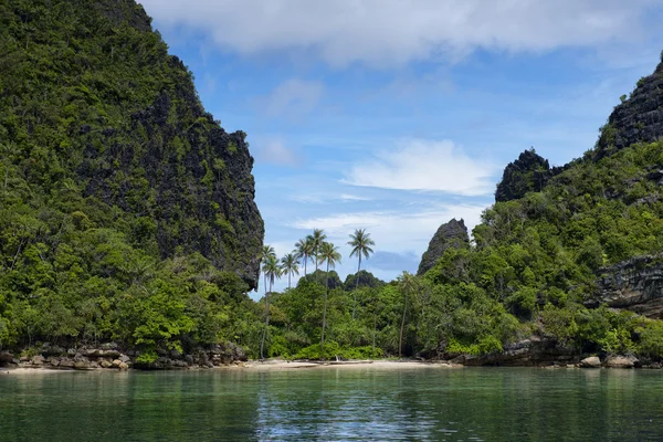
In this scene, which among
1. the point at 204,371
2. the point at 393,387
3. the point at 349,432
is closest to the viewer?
the point at 349,432

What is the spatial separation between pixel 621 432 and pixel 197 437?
17048mm

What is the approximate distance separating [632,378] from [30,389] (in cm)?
5393

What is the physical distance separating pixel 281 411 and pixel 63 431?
11887mm

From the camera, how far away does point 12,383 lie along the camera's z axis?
169 ft

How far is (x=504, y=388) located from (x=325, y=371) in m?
32.4

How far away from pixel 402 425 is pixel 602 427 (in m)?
8.62

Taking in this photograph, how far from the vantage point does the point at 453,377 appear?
215 ft

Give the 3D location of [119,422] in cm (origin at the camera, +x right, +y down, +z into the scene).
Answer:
(-957, 912, 2836)

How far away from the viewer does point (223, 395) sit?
43.3 m

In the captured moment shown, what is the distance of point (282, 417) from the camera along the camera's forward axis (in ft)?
103

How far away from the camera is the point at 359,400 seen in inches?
1598

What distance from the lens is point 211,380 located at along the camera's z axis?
193 ft

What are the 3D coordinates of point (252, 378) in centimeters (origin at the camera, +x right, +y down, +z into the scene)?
(-803, 1601, 6375)

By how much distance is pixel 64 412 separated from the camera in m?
31.8

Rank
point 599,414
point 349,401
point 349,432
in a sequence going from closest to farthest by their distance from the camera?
point 349,432
point 599,414
point 349,401

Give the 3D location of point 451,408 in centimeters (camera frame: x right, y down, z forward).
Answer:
(678, 1059, 3547)

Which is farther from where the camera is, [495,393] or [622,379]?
[622,379]

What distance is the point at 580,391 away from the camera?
45438 millimetres

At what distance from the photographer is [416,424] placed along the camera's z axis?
2875 cm

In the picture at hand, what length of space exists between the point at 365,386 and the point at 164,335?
34.7 metres

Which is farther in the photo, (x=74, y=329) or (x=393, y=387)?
(x=74, y=329)

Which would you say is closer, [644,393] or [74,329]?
[644,393]
